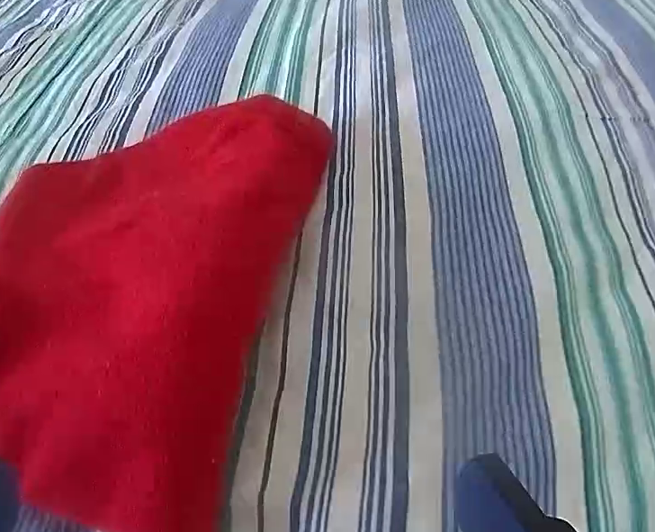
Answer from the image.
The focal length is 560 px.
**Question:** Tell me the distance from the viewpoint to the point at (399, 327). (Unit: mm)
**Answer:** About 261 millimetres

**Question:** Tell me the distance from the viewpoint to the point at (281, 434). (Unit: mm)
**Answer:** About 228 millimetres

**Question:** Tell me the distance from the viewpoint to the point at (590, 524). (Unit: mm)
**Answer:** About 197 millimetres

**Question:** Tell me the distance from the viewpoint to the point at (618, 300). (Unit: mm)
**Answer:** About 269 millimetres

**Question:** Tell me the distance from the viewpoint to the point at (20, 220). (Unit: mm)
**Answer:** About 279 millimetres

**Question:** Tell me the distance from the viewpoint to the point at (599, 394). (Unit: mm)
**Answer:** About 234 millimetres

